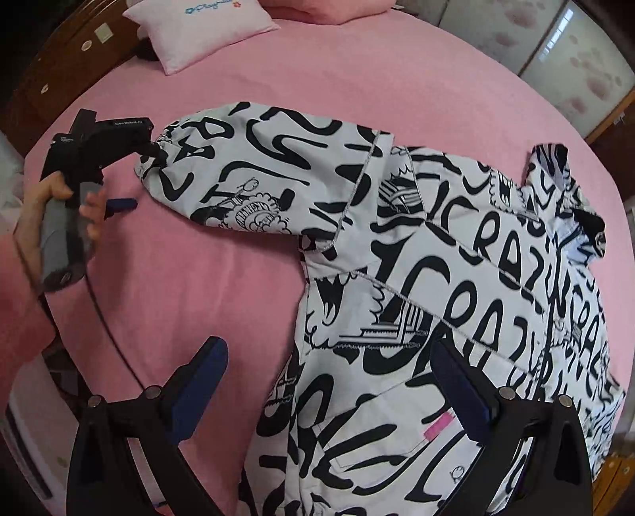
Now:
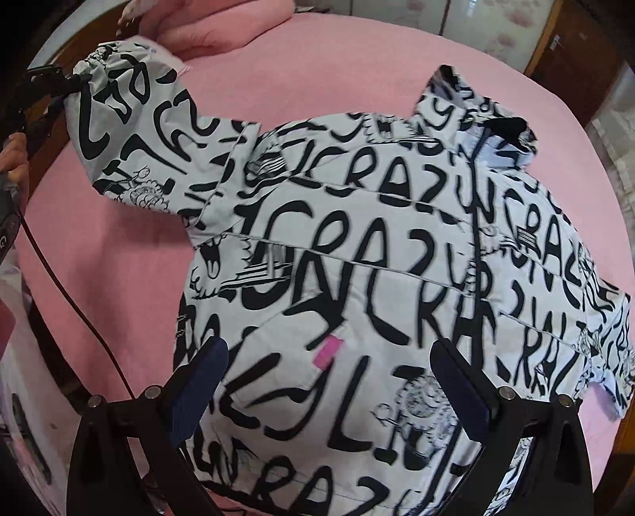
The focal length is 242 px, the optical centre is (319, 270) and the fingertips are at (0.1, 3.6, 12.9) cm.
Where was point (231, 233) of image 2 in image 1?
[364, 274]
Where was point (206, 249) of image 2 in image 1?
[325, 286]
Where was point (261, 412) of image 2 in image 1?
[356, 475]
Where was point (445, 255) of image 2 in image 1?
[530, 343]
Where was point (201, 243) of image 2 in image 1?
[321, 277]
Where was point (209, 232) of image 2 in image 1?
[337, 264]
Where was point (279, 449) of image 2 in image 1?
[360, 503]
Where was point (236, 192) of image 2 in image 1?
[369, 222]
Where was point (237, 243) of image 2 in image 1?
[367, 289]
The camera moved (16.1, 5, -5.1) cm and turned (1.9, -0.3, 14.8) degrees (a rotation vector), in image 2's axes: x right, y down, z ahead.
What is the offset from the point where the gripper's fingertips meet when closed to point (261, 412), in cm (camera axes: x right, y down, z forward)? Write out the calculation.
Match in image 1: (356, 475)
Lens distortion: too large to triangulate
Estimated depth: about 23.2 cm
Right of the camera: about -6.5 cm
Down from the camera: about 15.9 cm
Offset = (right, down, depth) - fingertips = (-6.5, 15.9, 23.2) - (0.1, 3.6, 12.9) = (-6.6, 12.3, 10.3) cm
Between the fingers? no
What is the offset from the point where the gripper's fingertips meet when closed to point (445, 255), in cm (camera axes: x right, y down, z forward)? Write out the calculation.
Match in image 1: (530, 343)
Lens distortion: too large to triangulate
Estimated depth: about 28.2 cm
Right of the camera: about 16.2 cm
Down from the camera: about -2.0 cm
Offset = (right, down, depth) - fingertips = (16.2, -2.0, 28.2) - (0.1, 3.6, 12.9) = (16.1, -5.6, 15.3) cm
Between the fingers? no
